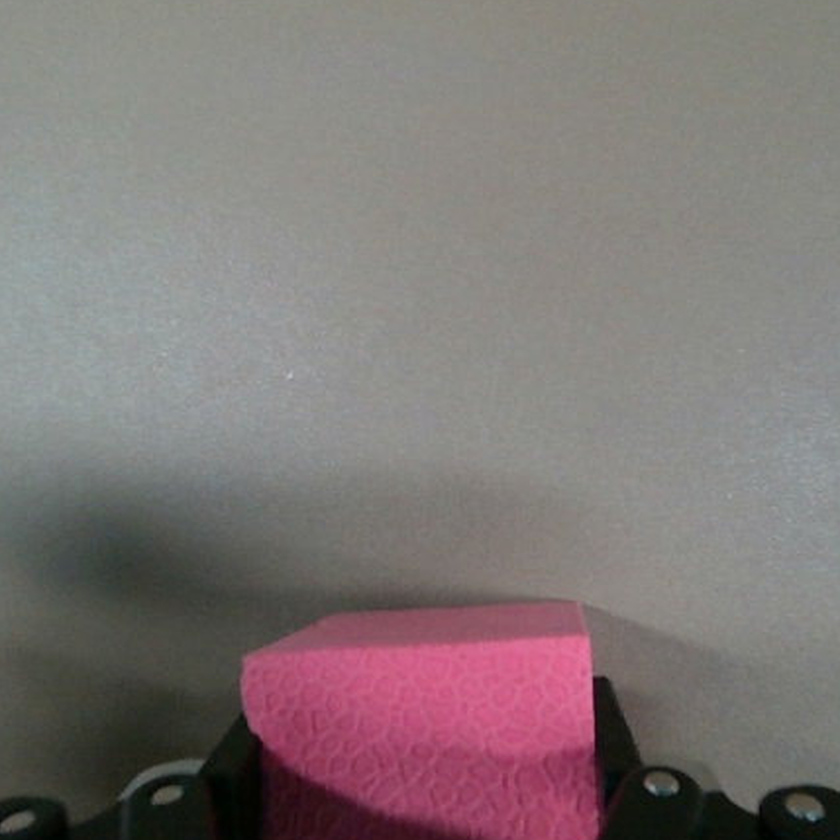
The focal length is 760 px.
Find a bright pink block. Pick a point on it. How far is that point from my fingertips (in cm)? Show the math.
Where the fingertips would meet: at (437, 707), depth: about 16.4 cm
Bright pink block: at (428, 736), depth: about 12.3 cm
Forward = object depth - fingertip depth = 12.3 - 16.4 = -4.1 cm
Right of the fingertips: about 0.1 cm
Down from the fingertips: about -1.0 cm
Straight-line distance = sqrt(forward^2 + right^2 + down^2) = sqrt((-4.1)^2 + 0.1^2 + (-1.0)^2) = 4.2 cm
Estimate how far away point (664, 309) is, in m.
0.19
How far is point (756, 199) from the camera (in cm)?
18.7
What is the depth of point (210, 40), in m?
0.21
